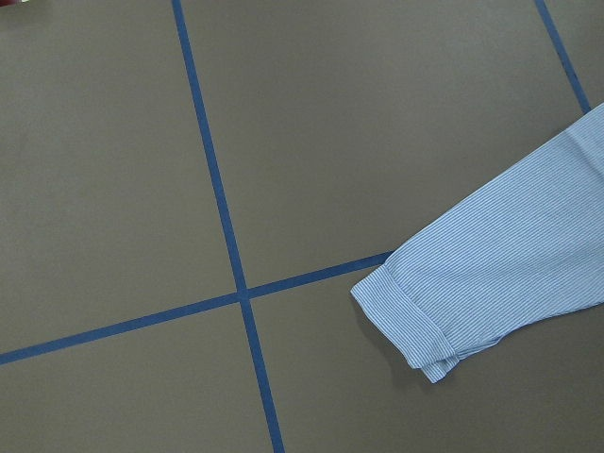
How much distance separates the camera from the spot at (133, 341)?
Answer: From where the picture was taken, the spot at (133, 341) is about 0.428 metres away.
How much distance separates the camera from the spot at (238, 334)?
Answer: From where the picture was taken, the spot at (238, 334) is about 0.428 metres away.
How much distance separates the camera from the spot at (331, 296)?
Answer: From where the picture was taken, the spot at (331, 296) is about 0.434 metres away.
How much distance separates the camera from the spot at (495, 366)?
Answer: From where the picture was taken, the spot at (495, 366) is about 0.418 metres away.
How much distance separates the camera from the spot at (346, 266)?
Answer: From where the picture was taken, the spot at (346, 266) is about 0.440 metres away.
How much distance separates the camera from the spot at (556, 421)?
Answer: From where the picture was taken, the spot at (556, 421) is about 0.405 metres away.
